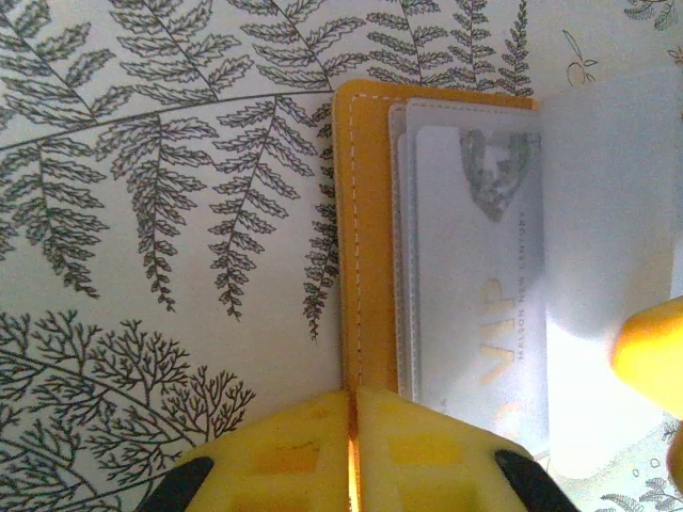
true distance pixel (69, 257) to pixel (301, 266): 4.2 cm
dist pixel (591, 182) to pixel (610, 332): 3.8 cm
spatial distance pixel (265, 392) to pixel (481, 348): 5.2 cm
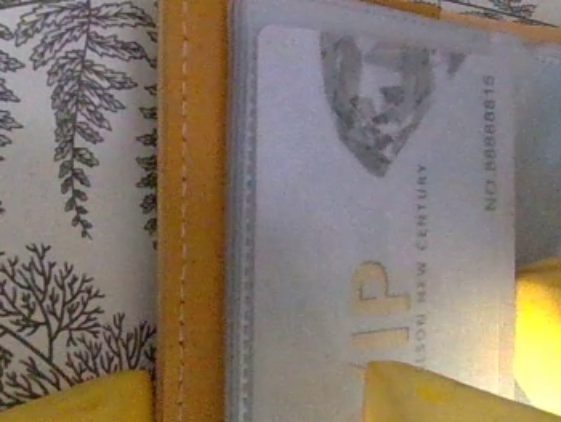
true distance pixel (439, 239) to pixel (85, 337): 6.1 cm
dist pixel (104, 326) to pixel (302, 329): 3.0 cm
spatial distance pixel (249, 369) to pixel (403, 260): 3.2 cm
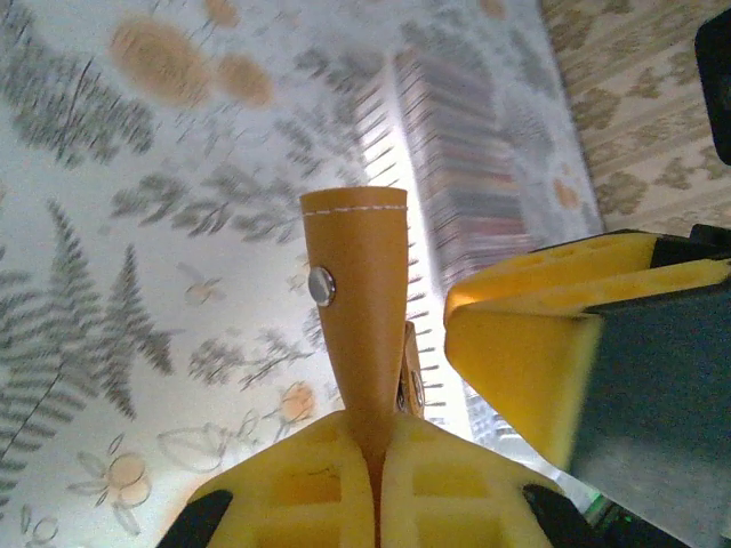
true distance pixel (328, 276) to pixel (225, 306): 12.7 cm
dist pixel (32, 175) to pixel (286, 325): 11.1 cm
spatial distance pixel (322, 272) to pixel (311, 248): 0.5 cm
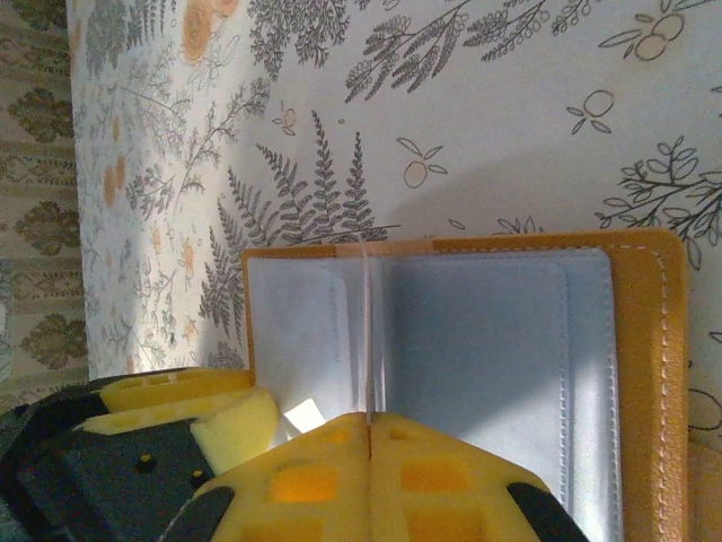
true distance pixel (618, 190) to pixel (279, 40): 14.9 cm
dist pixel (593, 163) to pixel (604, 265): 2.4 cm
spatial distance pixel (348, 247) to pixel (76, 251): 55.0 cm
